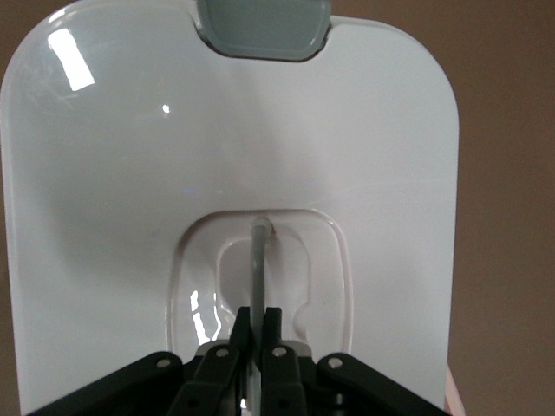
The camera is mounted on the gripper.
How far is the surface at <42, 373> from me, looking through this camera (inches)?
6.4 inches.

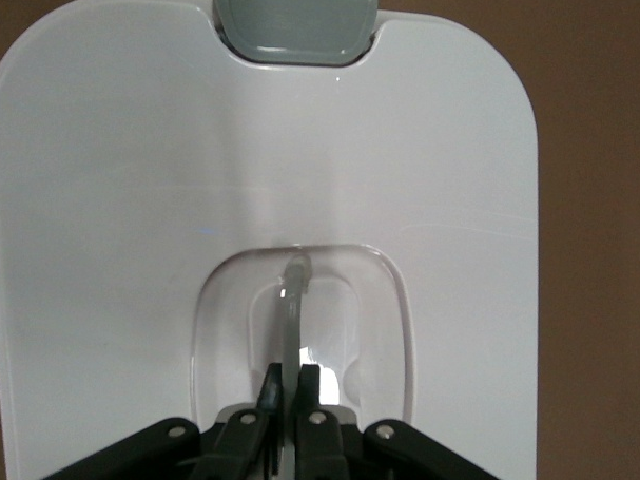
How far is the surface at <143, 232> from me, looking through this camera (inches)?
6.3 inches.

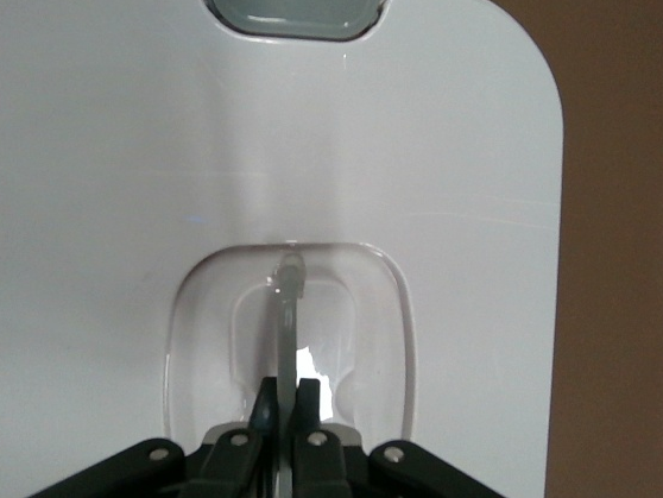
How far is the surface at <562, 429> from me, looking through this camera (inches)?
15.8 inches.

